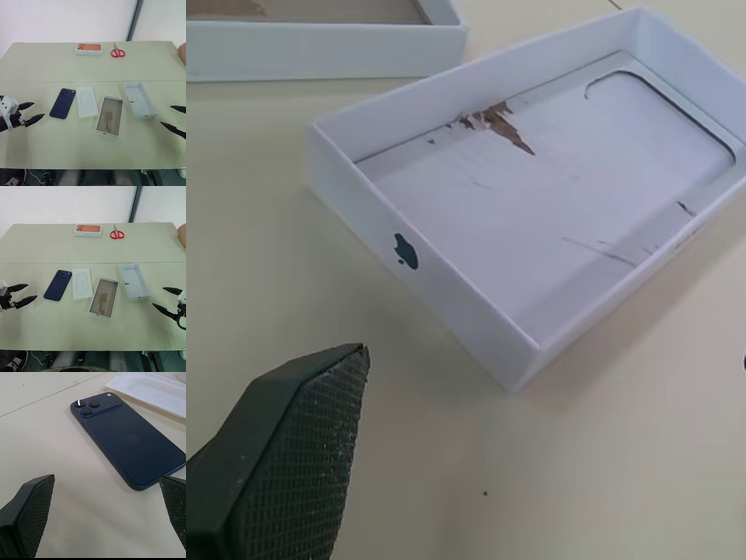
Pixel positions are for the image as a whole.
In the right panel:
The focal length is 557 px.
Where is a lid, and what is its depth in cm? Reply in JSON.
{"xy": [545, 197], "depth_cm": 21.0}
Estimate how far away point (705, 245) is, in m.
0.228
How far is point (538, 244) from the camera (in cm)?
19.6
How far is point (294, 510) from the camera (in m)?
0.068
